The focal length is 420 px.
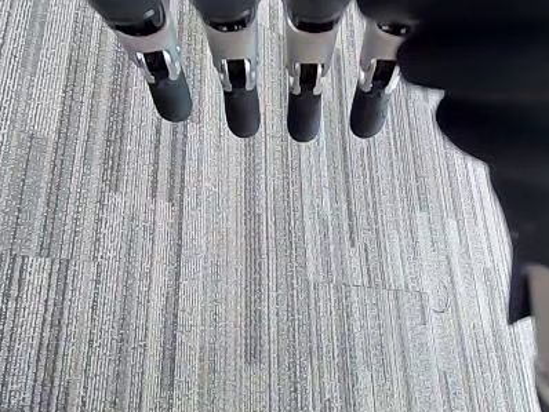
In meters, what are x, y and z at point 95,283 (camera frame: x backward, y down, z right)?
(-0.510, 0.092, -0.213)

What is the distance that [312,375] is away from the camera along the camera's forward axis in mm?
647

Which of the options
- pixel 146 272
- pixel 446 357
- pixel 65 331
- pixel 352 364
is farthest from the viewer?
pixel 446 357

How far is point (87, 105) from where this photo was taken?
565 mm

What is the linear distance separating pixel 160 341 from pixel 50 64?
381mm

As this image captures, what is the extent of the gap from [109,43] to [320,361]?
22.48 inches

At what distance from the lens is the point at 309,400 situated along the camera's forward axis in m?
0.63

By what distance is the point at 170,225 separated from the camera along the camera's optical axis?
1.919 ft

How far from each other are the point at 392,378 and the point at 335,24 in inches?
28.99

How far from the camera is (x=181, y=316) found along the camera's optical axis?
0.56 m

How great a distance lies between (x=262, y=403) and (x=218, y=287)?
0.17 m

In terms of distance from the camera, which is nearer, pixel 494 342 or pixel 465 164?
pixel 494 342

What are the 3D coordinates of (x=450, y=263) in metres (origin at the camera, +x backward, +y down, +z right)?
(-0.940, 0.131, 0.399)

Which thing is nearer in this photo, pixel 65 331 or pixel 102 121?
pixel 65 331

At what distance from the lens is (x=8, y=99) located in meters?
0.51

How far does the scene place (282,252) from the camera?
681 millimetres

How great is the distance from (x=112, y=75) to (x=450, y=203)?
794 mm

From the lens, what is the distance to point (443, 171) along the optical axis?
3.392ft

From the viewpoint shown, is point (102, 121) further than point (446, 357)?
No

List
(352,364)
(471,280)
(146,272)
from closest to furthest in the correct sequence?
(146,272)
(352,364)
(471,280)

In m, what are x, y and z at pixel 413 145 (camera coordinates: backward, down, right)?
(-0.989, -0.144, 0.330)

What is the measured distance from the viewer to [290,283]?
0.67 metres

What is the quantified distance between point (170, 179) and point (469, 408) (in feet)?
2.44
